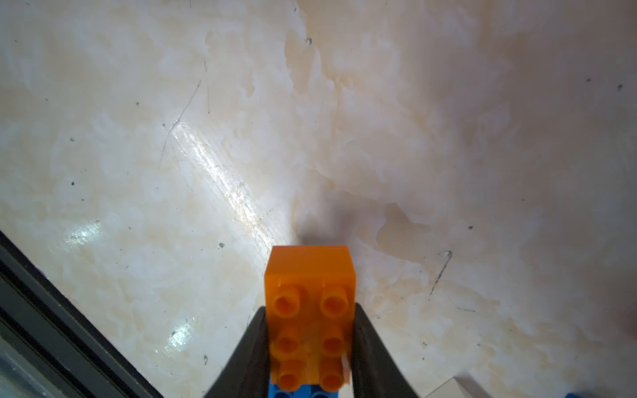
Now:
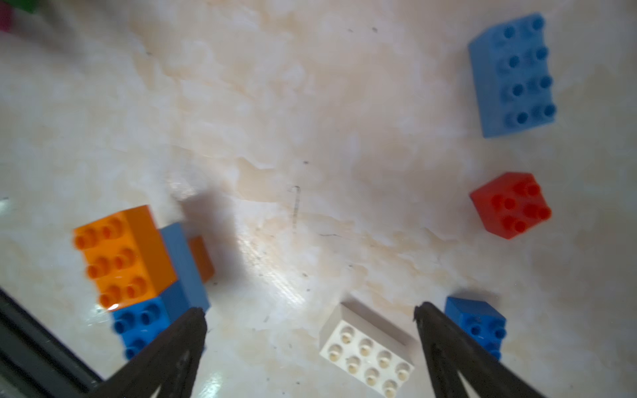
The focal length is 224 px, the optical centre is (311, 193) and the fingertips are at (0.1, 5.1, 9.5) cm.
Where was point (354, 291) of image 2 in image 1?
[472, 369]
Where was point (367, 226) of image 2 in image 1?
[514, 310]
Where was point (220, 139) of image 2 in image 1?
[374, 176]
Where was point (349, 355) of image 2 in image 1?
out of view
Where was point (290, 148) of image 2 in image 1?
[456, 207]
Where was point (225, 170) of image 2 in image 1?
[370, 214]
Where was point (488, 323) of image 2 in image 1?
out of view
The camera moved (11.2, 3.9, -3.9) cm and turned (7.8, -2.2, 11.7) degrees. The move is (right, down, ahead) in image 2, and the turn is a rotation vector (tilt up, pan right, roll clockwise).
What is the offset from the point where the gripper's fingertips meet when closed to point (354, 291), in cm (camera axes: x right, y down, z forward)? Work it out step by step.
Same point in image 1: (472, 369)
Lens distortion: small
Corrected for the turn = (472, 369) rotated by (-7.8, 2.2, -11.7) degrees = (547, 386)
Shift in x = 547 − 354 = 193 px
Pixels from centre = 547 − 311 = 236 px
Depth = (focal length × move right − pixels from centre × move ahead) / shift = (224 × 11.2 − 236 × (-3.9)) / 193 = (2508.8 − (-920.4)) / 193 = 3429.2 / 193 = 17.8 cm
Right of the camera ≈ 3.4 cm
Down from the camera ≈ 7.3 cm
From the fingertips = (right, down, depth) − fingertips = (3.4, 7.3, 17.8) − (0.1, 5.1, 9.5) = (3.3, 2.2, 8.3) cm
Would the fingertips close on that exact spot? no
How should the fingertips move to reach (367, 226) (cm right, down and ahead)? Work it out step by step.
Same point in image 1: (514, 310)
Lens distortion: small
Corrected for the turn = (514, 310) rotated by (-7.8, 2.2, -11.7) degrees = (572, 306)
Shift in x = 572 − 367 = 205 px
Pixels from centre = 572 − 311 = 261 px
Depth = (focal length × move right − pixels from centre × move ahead) / shift = (224 × 11.2 − 261 × (-3.9)) / 205 = (2508.8 − (-1017.9)) / 205 = 3526.7 / 205 = 17.2 cm
Right of the camera ≈ 4.3 cm
Down from the camera ≈ 2.3 cm
From the fingertips = (right, down, depth) − fingertips = (4.3, 2.3, 17.2) − (0.1, 5.1, 9.5) = (4.2, -2.8, 7.7) cm
Would the fingertips close on that exact spot? no
